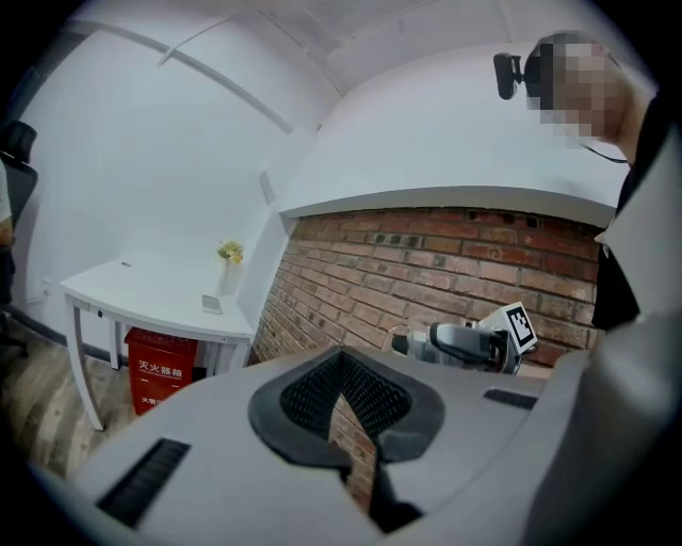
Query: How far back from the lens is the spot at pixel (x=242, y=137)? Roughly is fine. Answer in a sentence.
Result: The spot at pixel (x=242, y=137) has a depth from the camera of 33 in.
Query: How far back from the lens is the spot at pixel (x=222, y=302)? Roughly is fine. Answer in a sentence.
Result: The spot at pixel (x=222, y=302) has a depth from the camera of 31 in.
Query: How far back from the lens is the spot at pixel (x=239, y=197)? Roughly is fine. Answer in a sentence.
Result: The spot at pixel (x=239, y=197) has a depth from the camera of 37 in.
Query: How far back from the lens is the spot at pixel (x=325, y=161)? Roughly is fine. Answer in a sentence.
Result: The spot at pixel (x=325, y=161) has a depth from the camera of 34 in.
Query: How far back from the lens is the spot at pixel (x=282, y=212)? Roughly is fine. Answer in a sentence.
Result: The spot at pixel (x=282, y=212) has a depth from the camera of 40 in.
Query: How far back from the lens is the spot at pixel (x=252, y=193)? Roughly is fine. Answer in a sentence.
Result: The spot at pixel (x=252, y=193) has a depth from the camera of 39 in.
